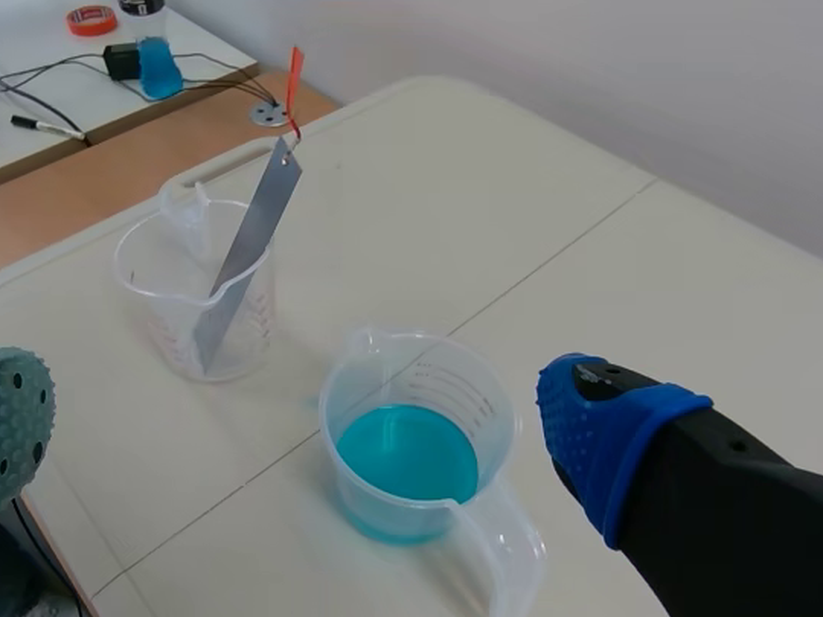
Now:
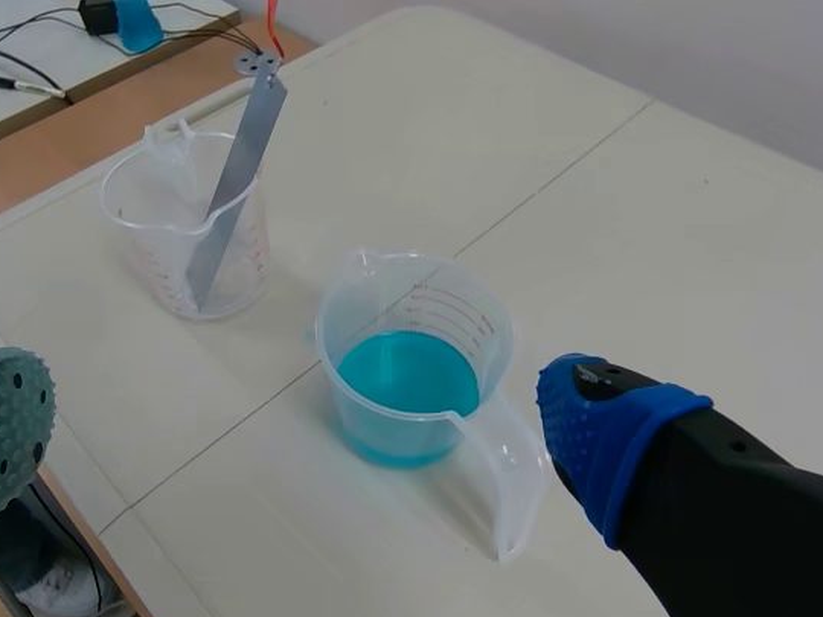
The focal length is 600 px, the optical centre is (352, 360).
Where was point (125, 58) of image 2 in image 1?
[145, 104]
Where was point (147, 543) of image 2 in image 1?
[139, 609]
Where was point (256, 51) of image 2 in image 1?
[272, 102]
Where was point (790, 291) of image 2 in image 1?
[788, 378]
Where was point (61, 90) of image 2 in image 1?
[81, 132]
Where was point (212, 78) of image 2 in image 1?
[229, 127]
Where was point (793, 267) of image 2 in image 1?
[791, 353]
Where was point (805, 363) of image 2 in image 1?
[803, 452]
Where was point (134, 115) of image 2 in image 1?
[151, 159]
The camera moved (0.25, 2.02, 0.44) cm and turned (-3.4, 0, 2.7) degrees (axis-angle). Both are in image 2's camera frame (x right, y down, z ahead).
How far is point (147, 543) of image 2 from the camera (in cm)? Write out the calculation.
Same point in image 1: (139, 609)
Lens distortion: small
With the camera's turn undone = (139, 609) rotated by (3.4, 0, -2.7) degrees = (155, 578)
Shift in y = 578 - 543 = 35 px
Pixels from centre = 578 - 360 = 218 px
Depth = (focal length * move down - pixels from centre * move ahead) / shift = (600 * 2.02 - 218 * 0.44) / 35 = (1212 - 95.92) / 35 = 1116.08 / 35 = 31.9 cm
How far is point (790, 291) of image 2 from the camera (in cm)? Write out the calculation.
Same point in image 1: (788, 378)
Lens distortion: too large to triangulate
Depth ~ 38.4 cm
